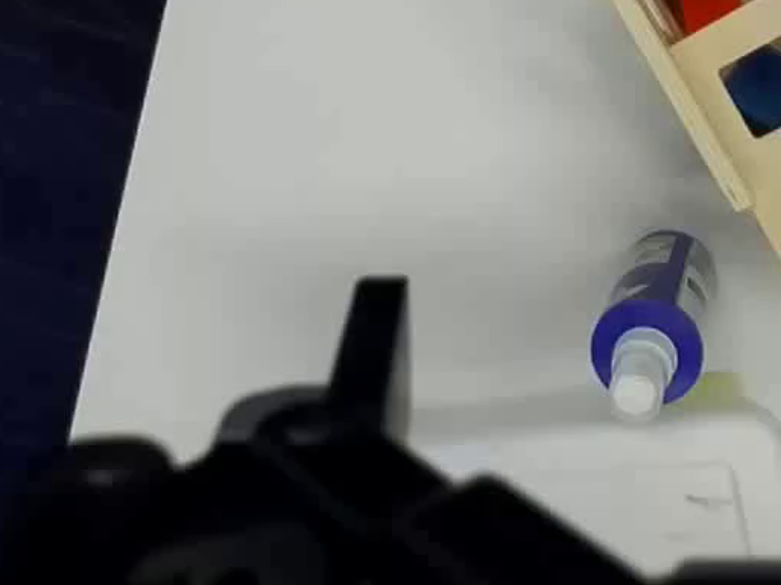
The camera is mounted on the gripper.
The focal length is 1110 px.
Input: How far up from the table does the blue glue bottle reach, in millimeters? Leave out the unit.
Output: 174
